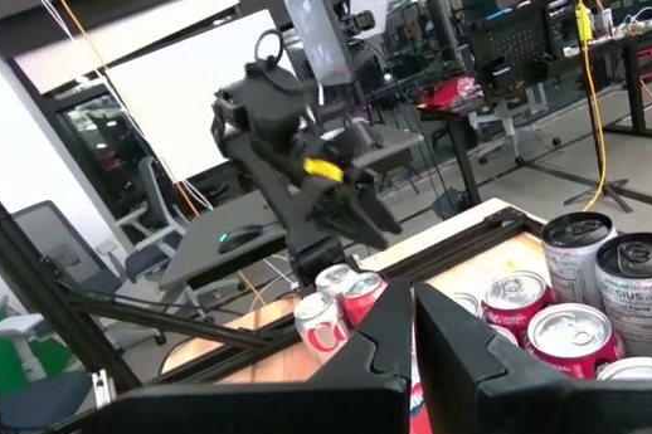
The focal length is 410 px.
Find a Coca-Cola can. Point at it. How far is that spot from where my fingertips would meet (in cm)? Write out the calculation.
Where the fingertips would meet: at (421, 296), depth ≈ 10.9 cm
Coca-Cola can: at (321, 326), depth ≈ 51.9 cm
Forward = object depth - fingertip depth = 51.9 - 10.9 = 41.0 cm
Right of the fingertips ≈ -8.7 cm
Down from the fingertips ≈ 10.8 cm
Distance = sqrt(forward^2 + right^2 + down^2) = sqrt(41.0^2 + (-8.7)^2 + 10.8^2) = 43.3 cm
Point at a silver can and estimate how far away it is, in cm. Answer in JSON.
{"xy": [643, 259], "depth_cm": 27.1}
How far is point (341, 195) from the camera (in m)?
0.428
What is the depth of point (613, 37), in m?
2.617
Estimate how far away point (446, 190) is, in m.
3.287
